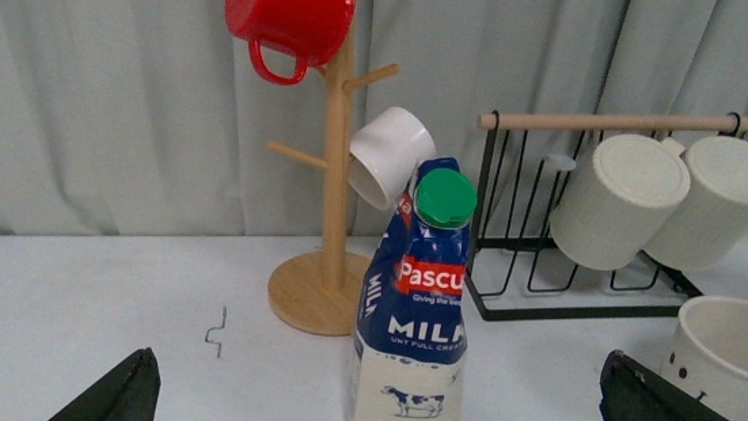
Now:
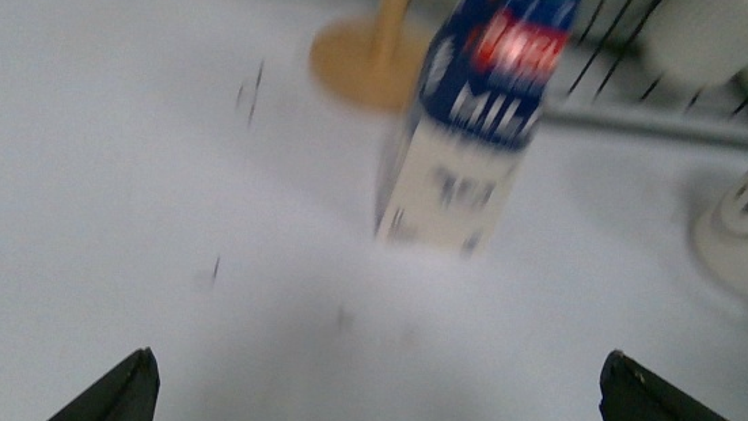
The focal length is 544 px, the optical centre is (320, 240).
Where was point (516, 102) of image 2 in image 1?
[438, 323]
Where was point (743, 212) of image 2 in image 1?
[680, 377]
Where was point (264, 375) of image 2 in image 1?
out of view
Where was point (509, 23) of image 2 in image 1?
[417, 261]
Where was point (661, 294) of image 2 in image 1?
out of view
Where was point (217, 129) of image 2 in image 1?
[188, 374]
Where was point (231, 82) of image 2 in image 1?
[198, 326]
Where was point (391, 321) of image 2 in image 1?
out of view
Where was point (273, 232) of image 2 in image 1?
out of view
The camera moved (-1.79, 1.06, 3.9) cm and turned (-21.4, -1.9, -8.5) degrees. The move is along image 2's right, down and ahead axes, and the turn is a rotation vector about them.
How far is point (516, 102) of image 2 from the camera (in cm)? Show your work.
Match in image 1: (438, 323)
Lens distortion: small
Without the rotation = (438, 323) rotated by (21.4, 1.9, 8.5) degrees = (460, 136)
Shift in x = 460 - 516 = -56 px
Pixels from centre = 460 - 320 = 140 px
Depth = (focal length × move right - pixels from centre × move ahead) / shift = (544 × (-1.79) - 140 × 3.9) / (-56) = (-973.76 - 546) / (-56) = -1519.76 / (-56) = 27.1 cm
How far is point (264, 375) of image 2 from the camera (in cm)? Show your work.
Match in image 1: out of view, so can't triangulate
Estimated depth ≈ 32.0 cm
